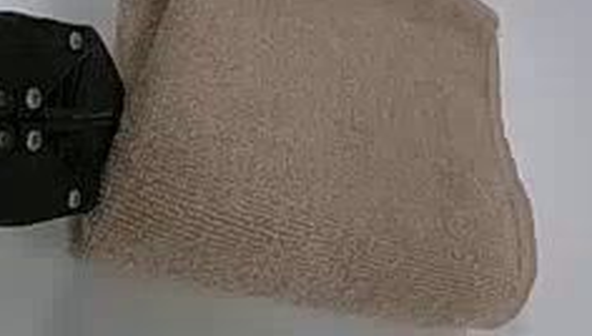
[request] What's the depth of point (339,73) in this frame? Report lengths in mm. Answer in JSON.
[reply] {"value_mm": 240}
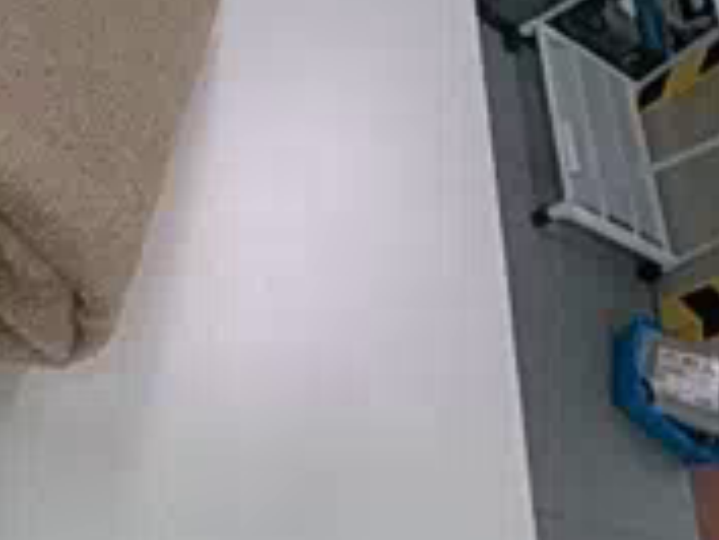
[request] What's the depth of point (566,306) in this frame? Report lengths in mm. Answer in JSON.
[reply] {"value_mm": 1959}
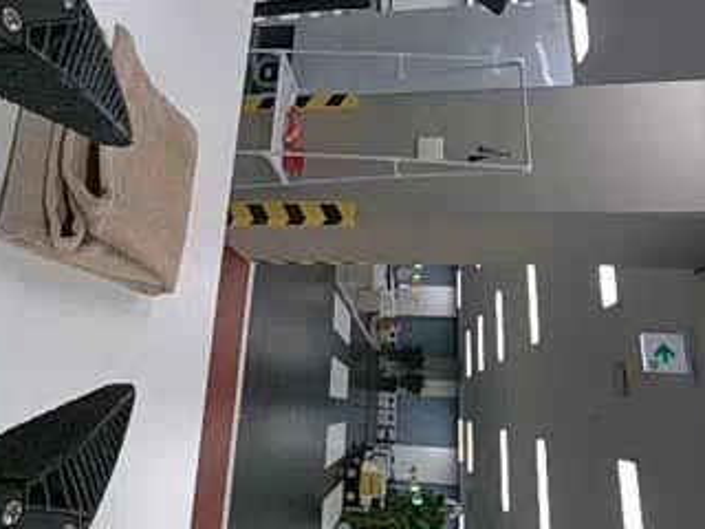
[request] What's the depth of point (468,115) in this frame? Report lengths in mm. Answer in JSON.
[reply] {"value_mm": 2415}
